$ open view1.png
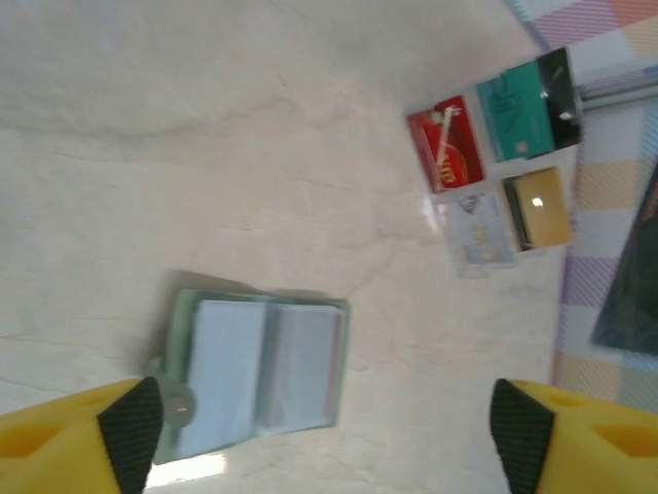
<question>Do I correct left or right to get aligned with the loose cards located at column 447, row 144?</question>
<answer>Right</answer>
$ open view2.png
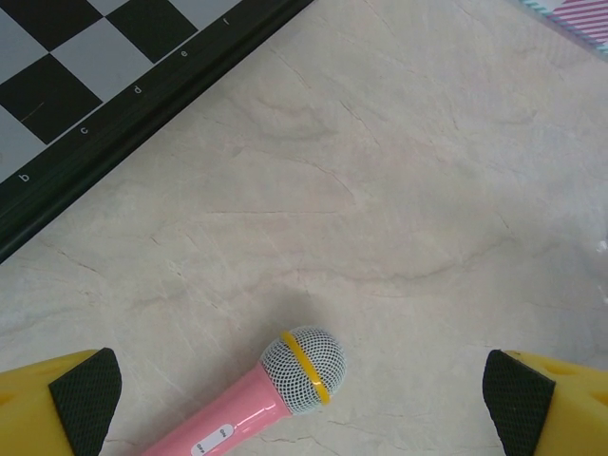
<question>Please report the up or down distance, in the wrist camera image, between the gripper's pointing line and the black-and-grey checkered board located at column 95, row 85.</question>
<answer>Up by 5.3 cm</answer>
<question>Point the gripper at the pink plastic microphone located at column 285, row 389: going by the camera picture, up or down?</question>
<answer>Down</answer>
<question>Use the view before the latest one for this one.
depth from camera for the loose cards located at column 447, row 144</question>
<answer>39.2 cm</answer>
